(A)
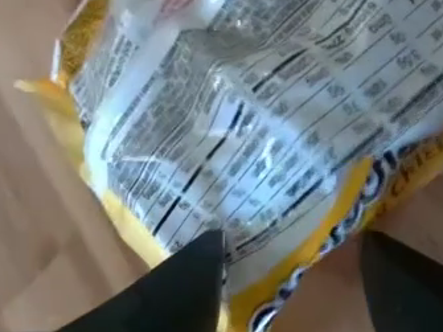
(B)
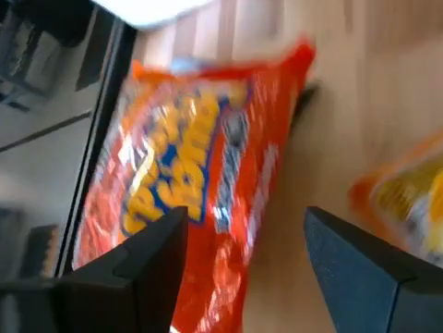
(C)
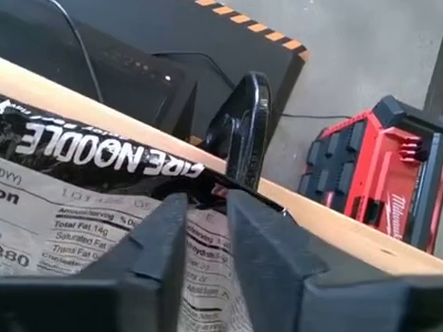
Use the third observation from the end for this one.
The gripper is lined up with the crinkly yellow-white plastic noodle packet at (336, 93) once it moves 0.3 in right and 1.5 in up.
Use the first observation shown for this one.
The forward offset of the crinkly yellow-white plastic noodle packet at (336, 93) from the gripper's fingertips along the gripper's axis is 0.4 in.
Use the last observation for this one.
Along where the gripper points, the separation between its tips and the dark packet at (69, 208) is 0.2 in.
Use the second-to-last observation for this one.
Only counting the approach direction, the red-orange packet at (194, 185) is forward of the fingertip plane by 0.8 in.
